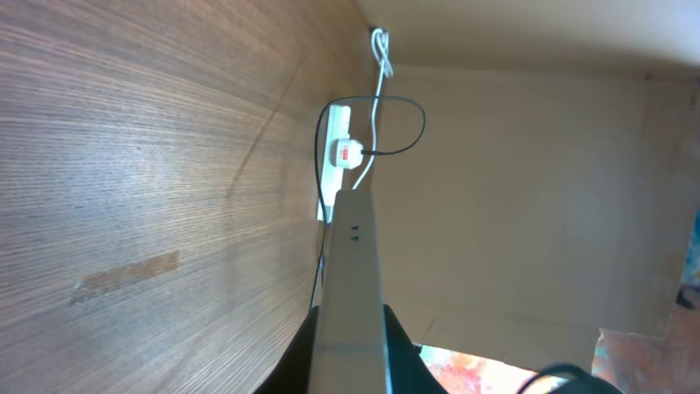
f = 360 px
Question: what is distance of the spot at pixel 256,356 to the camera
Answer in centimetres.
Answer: 48.1

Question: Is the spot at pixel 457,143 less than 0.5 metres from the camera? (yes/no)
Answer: no

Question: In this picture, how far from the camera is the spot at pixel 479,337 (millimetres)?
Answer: 969

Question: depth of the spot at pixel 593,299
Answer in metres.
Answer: 0.893

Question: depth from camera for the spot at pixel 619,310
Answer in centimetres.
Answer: 88.0

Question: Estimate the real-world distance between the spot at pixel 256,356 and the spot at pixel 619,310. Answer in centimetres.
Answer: 89.8

